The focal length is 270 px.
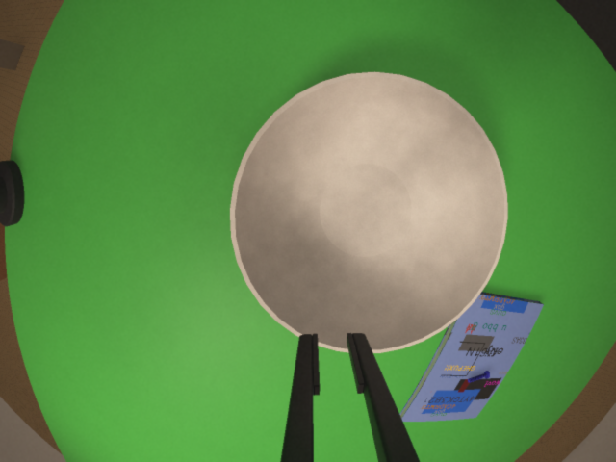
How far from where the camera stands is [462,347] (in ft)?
0.752

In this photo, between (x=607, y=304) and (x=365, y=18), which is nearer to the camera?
(x=365, y=18)

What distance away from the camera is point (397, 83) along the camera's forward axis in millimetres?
137

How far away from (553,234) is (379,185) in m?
0.212

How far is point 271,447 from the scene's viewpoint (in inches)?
11.13

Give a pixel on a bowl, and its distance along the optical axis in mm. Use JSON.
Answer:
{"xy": [369, 212], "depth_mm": 207}

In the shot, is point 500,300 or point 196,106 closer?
point 196,106

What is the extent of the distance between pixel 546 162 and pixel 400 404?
30.6 cm

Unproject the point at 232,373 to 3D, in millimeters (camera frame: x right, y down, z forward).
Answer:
(-79, 149, 252)

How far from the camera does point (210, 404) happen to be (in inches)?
10.47

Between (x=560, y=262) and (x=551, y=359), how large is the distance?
163 mm

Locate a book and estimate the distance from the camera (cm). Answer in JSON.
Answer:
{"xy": [473, 355], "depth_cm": 23.2}

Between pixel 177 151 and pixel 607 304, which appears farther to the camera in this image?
pixel 607 304

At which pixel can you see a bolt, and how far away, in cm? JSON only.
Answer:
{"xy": [479, 376], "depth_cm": 23.2}

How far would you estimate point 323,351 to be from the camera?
24.1 centimetres

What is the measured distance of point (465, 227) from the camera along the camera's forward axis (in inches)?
7.10

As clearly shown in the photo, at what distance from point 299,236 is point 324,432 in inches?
9.97

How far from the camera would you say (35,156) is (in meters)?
0.204

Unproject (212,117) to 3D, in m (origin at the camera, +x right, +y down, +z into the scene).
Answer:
(-0.077, -0.090, 0.197)

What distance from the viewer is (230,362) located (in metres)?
0.248
